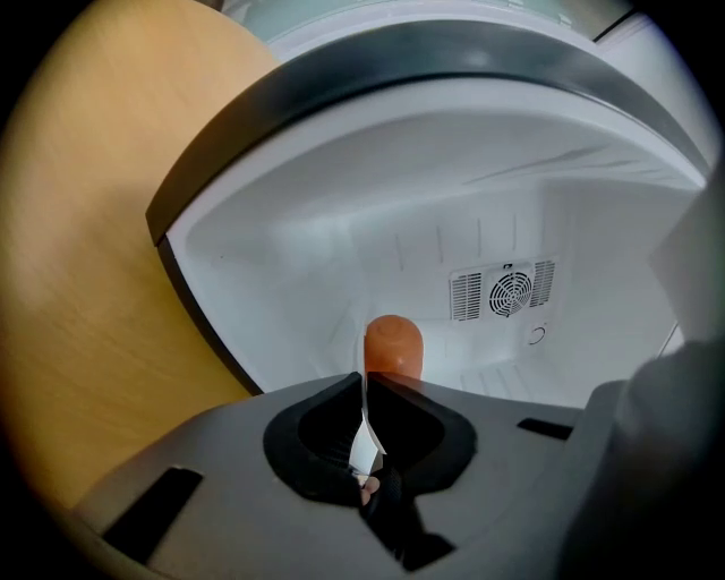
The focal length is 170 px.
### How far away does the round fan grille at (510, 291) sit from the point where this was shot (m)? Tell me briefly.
The z-distance from the camera to the round fan grille at (510, 291) is 0.232 meters.

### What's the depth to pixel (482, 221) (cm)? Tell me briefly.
From the viewpoint of this photo, pixel (482, 221) is 19.9 centimeters away.

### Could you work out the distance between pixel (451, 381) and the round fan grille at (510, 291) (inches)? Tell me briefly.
The estimated distance from the round fan grille at (510, 291) to pixel (451, 381) is 8.3 inches.

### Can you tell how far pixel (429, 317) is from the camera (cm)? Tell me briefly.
The distance from the camera to pixel (429, 317) is 28.4 centimeters.

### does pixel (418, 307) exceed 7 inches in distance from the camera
yes

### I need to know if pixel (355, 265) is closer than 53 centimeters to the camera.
yes

